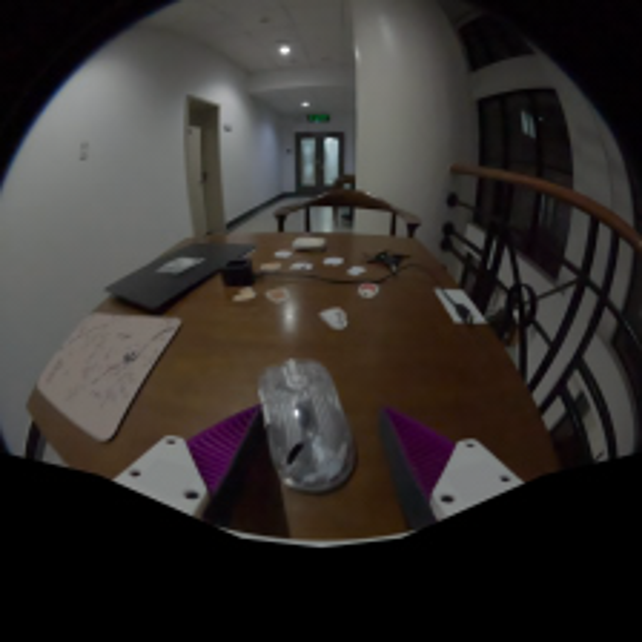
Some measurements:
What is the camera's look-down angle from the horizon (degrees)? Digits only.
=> 35
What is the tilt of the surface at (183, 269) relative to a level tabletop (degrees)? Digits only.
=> 2
